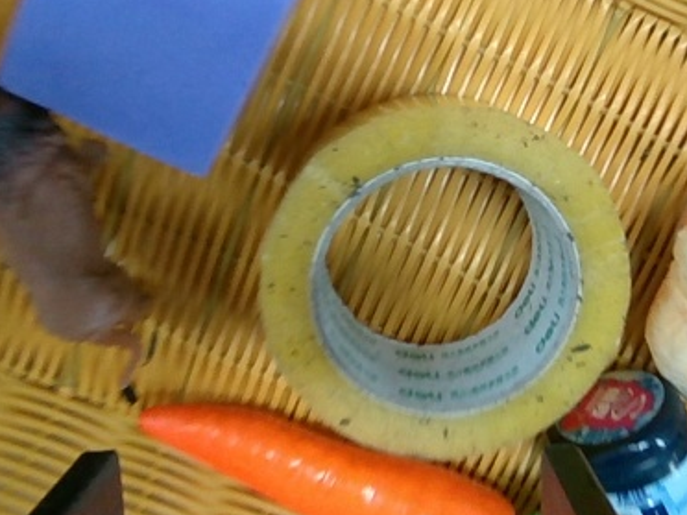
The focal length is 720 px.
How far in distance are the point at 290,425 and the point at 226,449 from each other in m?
0.02

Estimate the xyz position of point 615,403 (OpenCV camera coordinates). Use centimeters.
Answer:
(9.3, 5.0, 24.4)

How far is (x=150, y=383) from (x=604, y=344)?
15.7 cm

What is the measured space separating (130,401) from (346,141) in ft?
0.44

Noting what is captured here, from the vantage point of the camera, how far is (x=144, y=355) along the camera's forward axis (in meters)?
0.26

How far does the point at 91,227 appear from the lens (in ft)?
0.70

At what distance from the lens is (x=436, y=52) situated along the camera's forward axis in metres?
0.23

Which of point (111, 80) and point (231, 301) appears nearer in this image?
point (111, 80)

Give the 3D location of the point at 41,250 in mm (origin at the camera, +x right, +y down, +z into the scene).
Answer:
(-84, -2, 205)

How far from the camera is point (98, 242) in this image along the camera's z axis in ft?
0.71

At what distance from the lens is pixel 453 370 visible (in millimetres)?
245

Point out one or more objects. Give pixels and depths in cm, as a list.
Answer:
- tape (445,272): 25.3 cm

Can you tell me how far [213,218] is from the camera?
0.25 metres

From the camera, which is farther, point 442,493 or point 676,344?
point 442,493

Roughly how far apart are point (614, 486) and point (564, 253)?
3.12 inches

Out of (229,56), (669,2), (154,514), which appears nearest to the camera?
(229,56)

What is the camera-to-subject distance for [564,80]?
0.757 ft

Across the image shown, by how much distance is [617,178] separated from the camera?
0.24 metres
